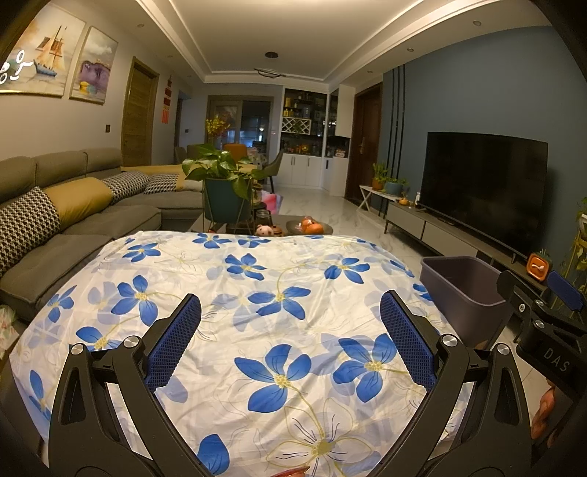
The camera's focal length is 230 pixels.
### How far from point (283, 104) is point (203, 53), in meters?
2.257 m

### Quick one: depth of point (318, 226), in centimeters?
I'd estimate 100.4 cm.

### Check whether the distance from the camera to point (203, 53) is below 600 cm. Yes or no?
Yes.

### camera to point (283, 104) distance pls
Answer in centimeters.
Approximately 449.8 cm.

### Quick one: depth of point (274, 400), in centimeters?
19.1 cm or so.

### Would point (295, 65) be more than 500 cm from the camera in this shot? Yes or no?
No.

